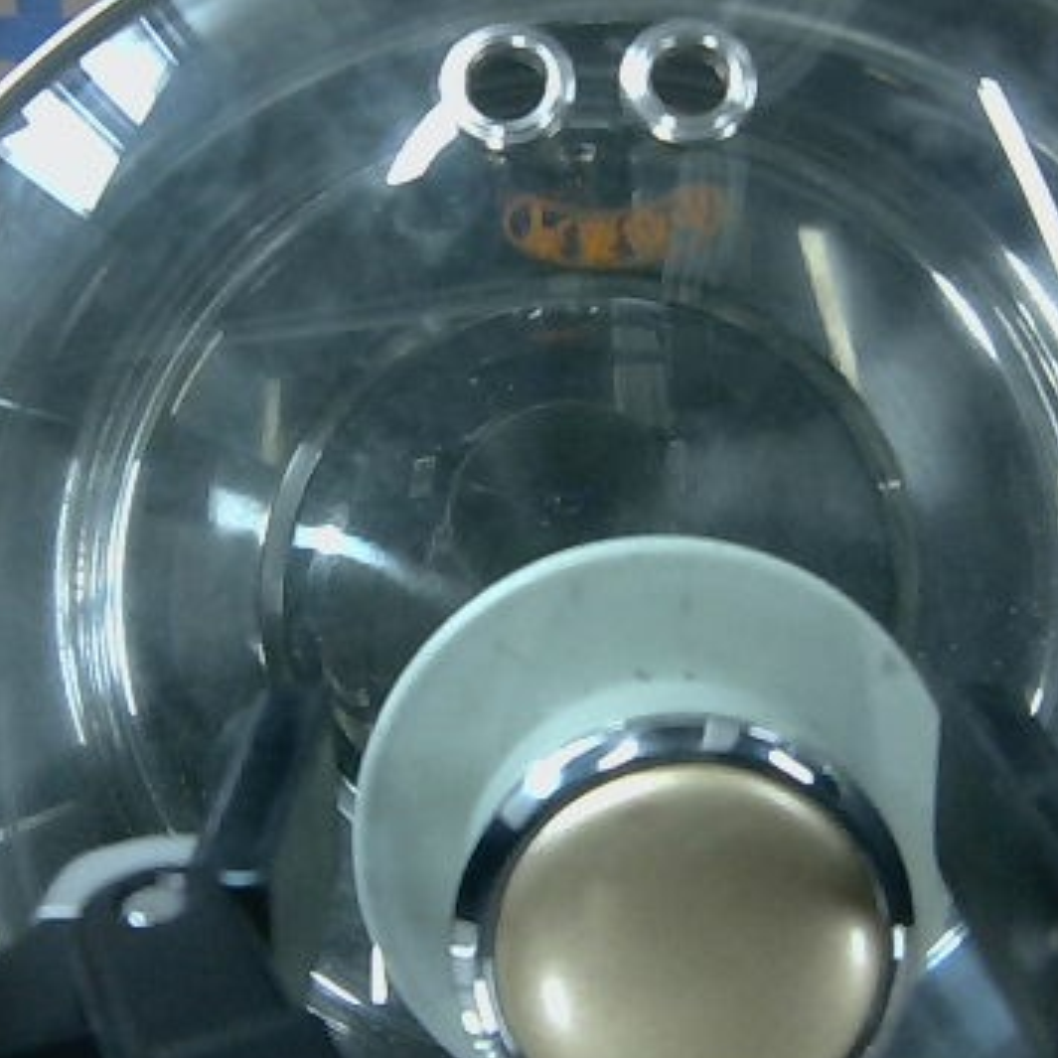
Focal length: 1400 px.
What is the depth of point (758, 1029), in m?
0.131
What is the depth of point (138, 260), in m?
0.195
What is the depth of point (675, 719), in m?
0.139
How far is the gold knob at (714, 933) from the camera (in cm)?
13.1
